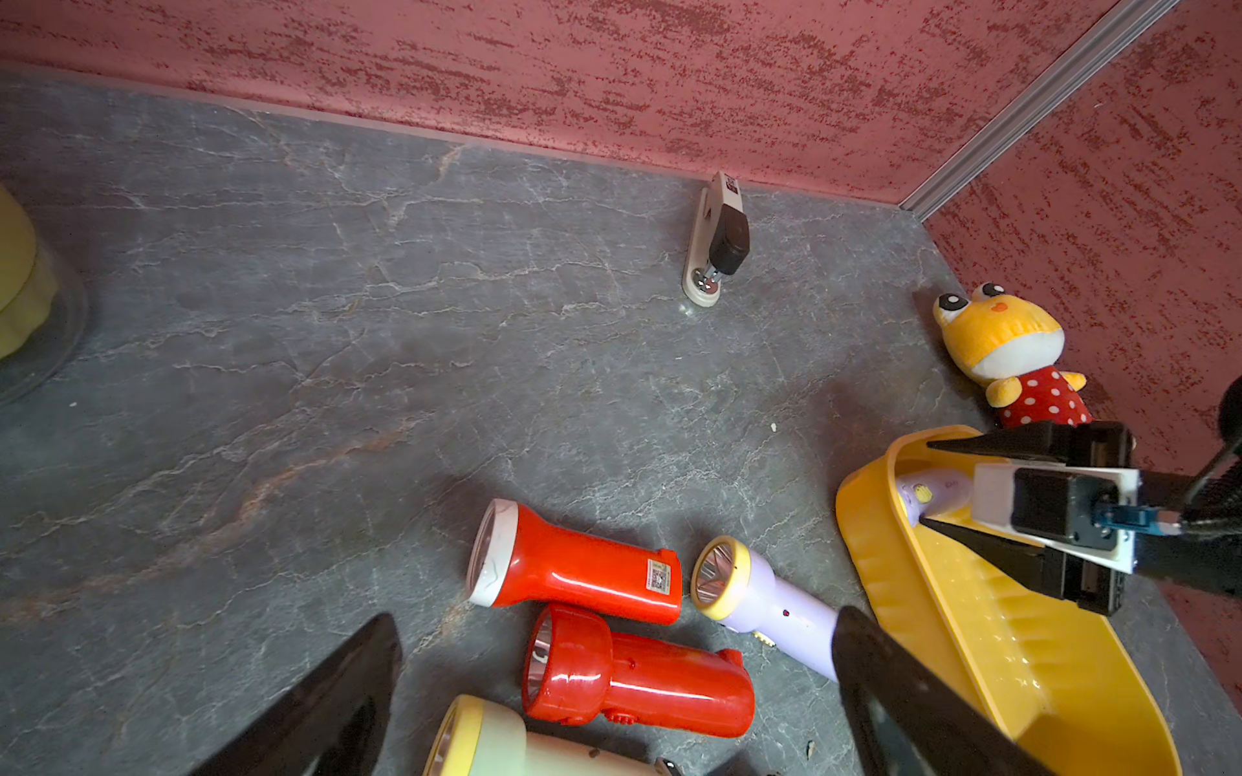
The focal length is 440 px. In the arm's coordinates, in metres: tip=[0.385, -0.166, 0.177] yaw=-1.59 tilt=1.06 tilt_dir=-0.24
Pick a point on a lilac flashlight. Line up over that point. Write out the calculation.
Lilac flashlight: pixel (739, 593)
Going straight down, the gripper lands at: (499, 654)
Offset right in the picture ≈ 0.123 m
Offset up in the picture ≈ 0.027 m
Picture right, in the arm's axes = (cos(yaw), sin(yaw)) = (cos(-1.59), sin(-1.59)) = (-0.019, -1.000)
Picture up, in the arm's axes = (-sin(yaw), cos(yaw)) = (1.000, -0.019)
Move = offset right × picture right + offset up × picture up = 0.123 × (-0.019, -1.000) + 0.027 × (1.000, -0.019) = (0.025, -0.124) m
Goal = tip + move = (0.385, -0.166) + (0.025, -0.124) = (0.410, -0.290) m
Length of the move = √(0.025² + (-0.124)²) = 0.126 m
Lined up already (within 0.02 m)? 0.126 ≥ 0.02, so no
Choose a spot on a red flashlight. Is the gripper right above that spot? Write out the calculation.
Red flashlight: pixel (636, 680)
Going straight down, the gripper lands at: (499, 654)
Offset right in the picture ≈ 0.061 m
Offset up in the picture ≈ -0.011 m
Picture right, in the arm's axes = (cos(yaw), sin(yaw)) = (cos(-1.59), sin(-1.59)) = (-0.019, -1.000)
Picture up, in the arm's axes = (-sin(yaw), cos(yaw)) = (1.000, -0.019)
Move = offset right × picture right + offset up × picture up = 0.061 × (-0.019, -1.000) + (-0.011) × (1.000, -0.019) = (-0.012, -0.061) m
Goal = tip + move = (0.385, -0.166) + (-0.012, -0.061) = (0.373, -0.227) m
Length of the move = √((-0.012)² + (-0.061)²) = 0.062 m
Lined up (within 0.02 m)? 0.062 ≥ 0.02, so no
